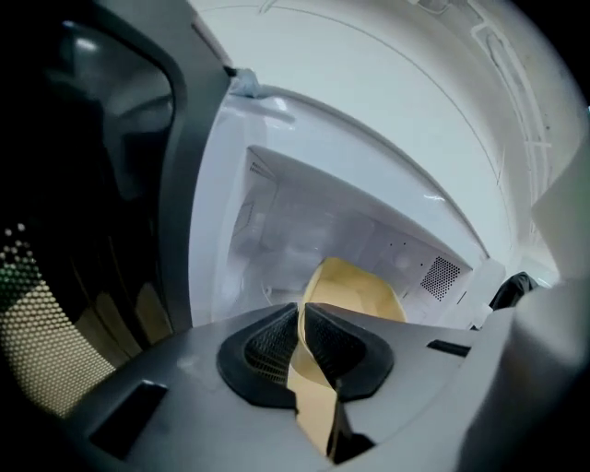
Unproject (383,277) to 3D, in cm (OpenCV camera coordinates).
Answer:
(18.0, 8.8, 25.9)

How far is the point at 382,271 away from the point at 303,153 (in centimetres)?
29.8

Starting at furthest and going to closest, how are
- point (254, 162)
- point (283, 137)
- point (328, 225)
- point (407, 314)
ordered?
point (328, 225) > point (407, 314) > point (254, 162) > point (283, 137)

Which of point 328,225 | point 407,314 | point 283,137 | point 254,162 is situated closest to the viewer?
point 283,137

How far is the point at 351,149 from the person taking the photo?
64mm

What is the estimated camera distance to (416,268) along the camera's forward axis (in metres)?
0.194

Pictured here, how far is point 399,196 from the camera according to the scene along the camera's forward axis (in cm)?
7.7

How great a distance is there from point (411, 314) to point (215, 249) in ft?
0.923

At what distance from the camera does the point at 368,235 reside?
1.145 ft

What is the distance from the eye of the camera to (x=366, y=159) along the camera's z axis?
0.067 m

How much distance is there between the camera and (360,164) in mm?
68

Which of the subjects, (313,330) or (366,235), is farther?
(366,235)

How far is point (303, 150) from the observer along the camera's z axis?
2.48 inches

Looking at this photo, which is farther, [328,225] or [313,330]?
[328,225]

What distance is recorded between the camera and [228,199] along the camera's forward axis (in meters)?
0.070

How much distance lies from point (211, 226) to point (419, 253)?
0.961 feet

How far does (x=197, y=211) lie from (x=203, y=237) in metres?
0.016

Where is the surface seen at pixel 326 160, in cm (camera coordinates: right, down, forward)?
(1.5, -3.9, 6.6)

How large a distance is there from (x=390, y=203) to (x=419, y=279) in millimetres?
198

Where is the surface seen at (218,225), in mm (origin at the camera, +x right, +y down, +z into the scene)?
(-45, -6, 73)

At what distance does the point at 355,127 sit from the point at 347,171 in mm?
25

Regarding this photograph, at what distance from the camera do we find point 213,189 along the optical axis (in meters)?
0.063

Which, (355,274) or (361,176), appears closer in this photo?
(361,176)
